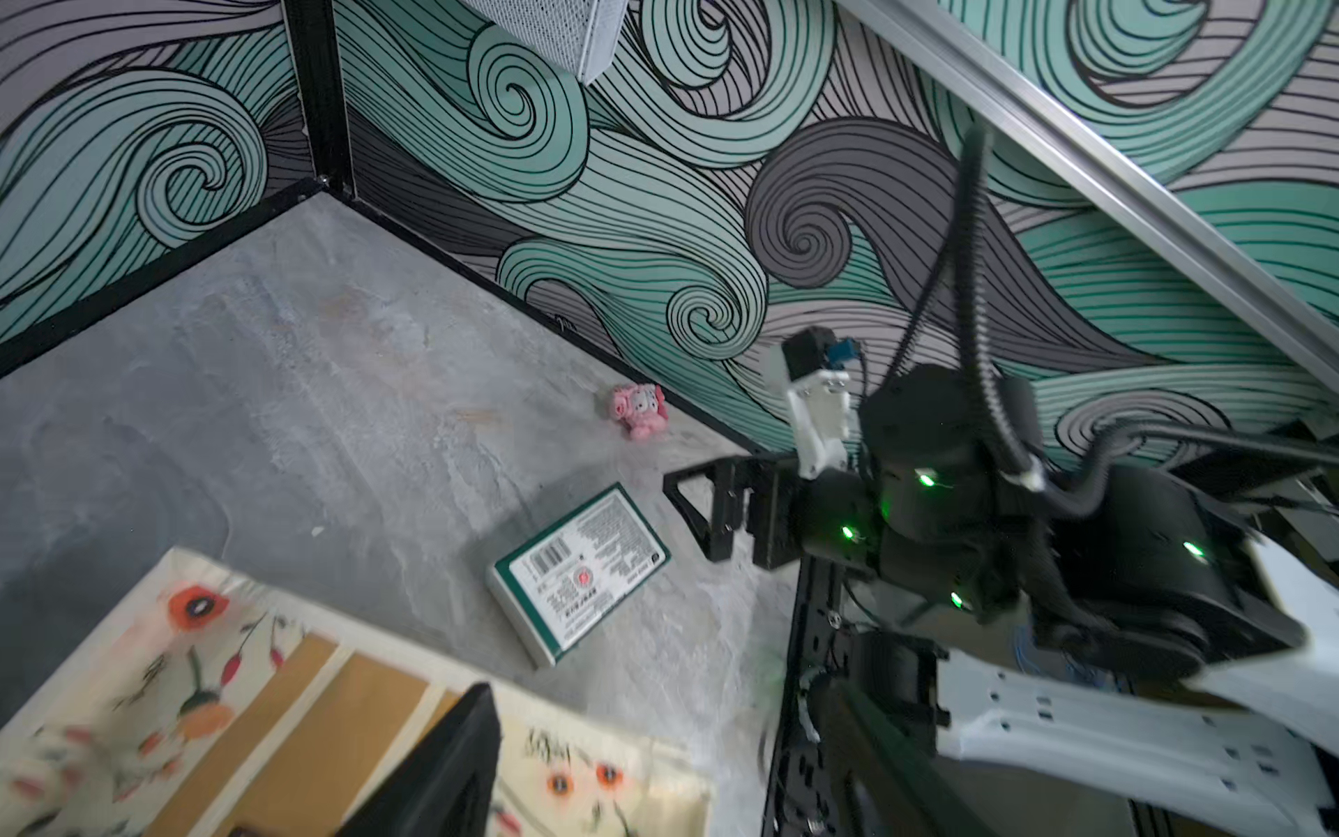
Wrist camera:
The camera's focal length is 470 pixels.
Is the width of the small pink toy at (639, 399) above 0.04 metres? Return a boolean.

True

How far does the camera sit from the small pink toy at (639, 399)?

In this image, the depth of the small pink toy at (639, 399) is roughly 55.1 centimetres.

